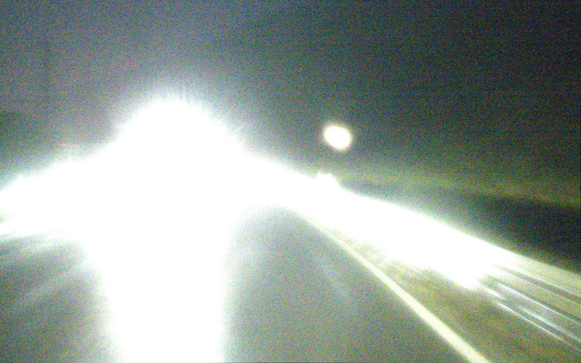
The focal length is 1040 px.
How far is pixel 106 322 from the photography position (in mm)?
10274

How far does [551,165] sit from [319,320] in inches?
526

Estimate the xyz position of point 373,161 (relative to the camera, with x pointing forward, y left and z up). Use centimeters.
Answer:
(3990, -327, 64)

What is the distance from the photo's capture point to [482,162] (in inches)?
1182

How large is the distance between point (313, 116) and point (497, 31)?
2514cm

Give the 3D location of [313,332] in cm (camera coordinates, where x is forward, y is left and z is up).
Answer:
(955, -23, -142)

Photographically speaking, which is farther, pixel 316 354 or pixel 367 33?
pixel 367 33

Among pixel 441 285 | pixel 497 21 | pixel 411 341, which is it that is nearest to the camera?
pixel 411 341

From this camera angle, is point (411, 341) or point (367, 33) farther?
point (367, 33)

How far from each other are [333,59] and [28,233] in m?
19.1

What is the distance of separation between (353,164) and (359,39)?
15.6ft

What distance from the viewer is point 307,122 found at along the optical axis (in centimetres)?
3997

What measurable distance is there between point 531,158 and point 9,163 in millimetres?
15332

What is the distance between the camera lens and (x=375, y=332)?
31.4 ft

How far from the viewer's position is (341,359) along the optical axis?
830cm

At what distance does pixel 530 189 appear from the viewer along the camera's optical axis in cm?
2120

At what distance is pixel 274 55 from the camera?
39812 millimetres

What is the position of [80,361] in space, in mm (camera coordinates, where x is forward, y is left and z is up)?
(7859, 1574, -1383)

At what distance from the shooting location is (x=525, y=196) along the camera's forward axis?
21183 mm

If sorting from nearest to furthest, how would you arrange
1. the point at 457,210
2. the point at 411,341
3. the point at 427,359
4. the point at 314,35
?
1. the point at 427,359
2. the point at 411,341
3. the point at 457,210
4. the point at 314,35

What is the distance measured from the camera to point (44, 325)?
9.87 metres

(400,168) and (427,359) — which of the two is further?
(400,168)

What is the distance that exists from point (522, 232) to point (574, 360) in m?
9.66
